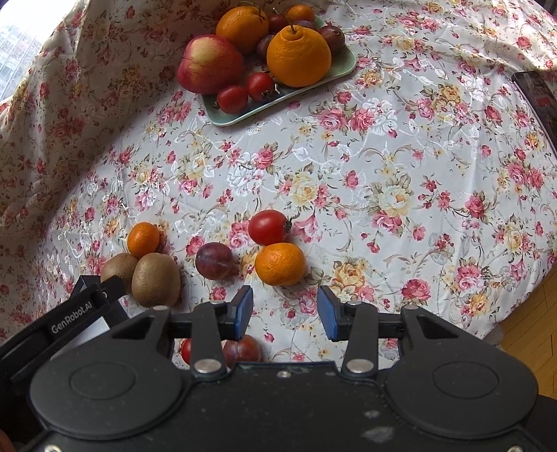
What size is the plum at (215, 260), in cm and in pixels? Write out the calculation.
True size ≈ 3.5 cm
Edge pixels: (210, 242), (220, 279)
Size in the image = √((220 − 210)² + (279 − 242)²) = 38 px
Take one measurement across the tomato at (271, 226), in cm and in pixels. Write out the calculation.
True size ≈ 3.8 cm
Edge pixels: (248, 231), (291, 222)
Size in the image = √((291 − 248)² + (231 − 222)²) = 44 px
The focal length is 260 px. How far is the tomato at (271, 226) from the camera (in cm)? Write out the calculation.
Depth = focal length × true size / size in the image = 260 × 3.8 / 44 = 22.5 cm
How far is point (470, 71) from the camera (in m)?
0.21
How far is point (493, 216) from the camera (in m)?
0.19
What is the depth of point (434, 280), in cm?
20.2
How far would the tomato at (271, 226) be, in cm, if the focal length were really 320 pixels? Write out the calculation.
Depth = focal length × true size / size in the image = 320 × 3.8 / 44 = 27.6 cm
